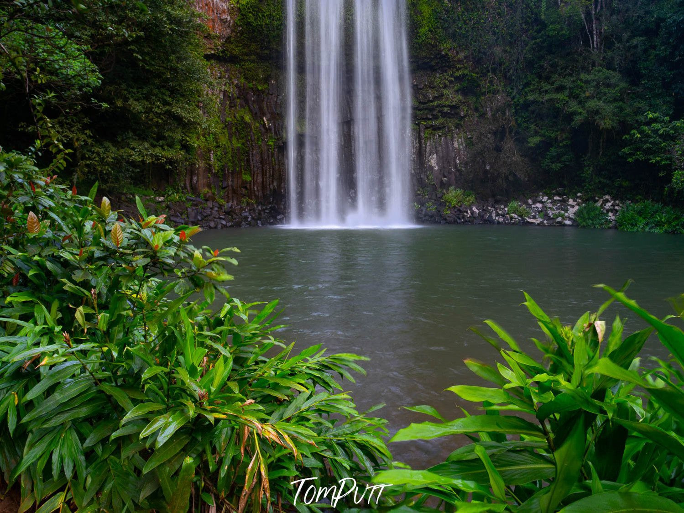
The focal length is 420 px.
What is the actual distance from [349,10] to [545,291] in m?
17.4

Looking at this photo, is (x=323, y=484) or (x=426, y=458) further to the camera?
(x=426, y=458)

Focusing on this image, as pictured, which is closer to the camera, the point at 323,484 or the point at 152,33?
the point at 323,484

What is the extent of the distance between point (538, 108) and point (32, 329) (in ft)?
70.2

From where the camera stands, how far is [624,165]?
17.6 m

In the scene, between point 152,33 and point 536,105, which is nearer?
point 152,33

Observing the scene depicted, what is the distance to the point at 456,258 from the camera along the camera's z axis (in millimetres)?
8500

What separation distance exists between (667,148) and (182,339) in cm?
1882

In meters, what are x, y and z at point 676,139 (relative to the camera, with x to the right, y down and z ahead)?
(11.99, -4.17, 14.98)

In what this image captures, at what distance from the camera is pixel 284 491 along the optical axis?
1.23 meters

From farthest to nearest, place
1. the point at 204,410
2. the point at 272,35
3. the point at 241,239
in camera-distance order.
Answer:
the point at 272,35, the point at 241,239, the point at 204,410

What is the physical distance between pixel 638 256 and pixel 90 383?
33.3 ft

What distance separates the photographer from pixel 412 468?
2027 millimetres

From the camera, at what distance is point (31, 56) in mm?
2314

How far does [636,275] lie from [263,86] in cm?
1637

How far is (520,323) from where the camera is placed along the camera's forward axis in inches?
165

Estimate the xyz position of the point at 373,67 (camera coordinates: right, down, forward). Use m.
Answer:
(1.43, -8.58, 19.05)

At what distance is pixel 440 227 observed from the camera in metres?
16.0

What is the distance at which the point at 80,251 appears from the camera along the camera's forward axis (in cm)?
151

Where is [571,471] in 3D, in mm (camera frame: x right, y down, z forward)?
(380, 356, 692)

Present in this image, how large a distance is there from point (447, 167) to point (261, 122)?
28.7 ft

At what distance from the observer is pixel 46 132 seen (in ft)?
7.82

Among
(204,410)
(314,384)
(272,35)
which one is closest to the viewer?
(204,410)
